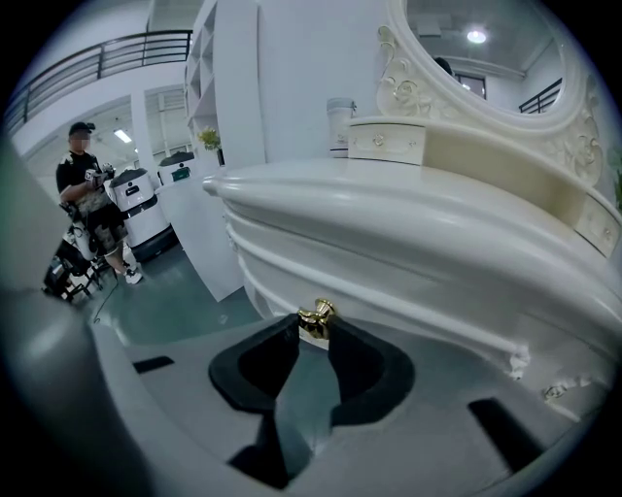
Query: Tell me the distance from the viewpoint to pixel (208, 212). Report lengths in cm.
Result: 64.9 cm
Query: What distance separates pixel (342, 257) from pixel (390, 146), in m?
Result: 0.292 m
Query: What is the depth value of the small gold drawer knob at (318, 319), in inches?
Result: 4.1 in
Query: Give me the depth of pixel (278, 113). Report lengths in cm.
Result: 57.1 cm
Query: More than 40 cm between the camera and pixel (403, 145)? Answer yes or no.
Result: no
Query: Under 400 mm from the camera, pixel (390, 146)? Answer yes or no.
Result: yes
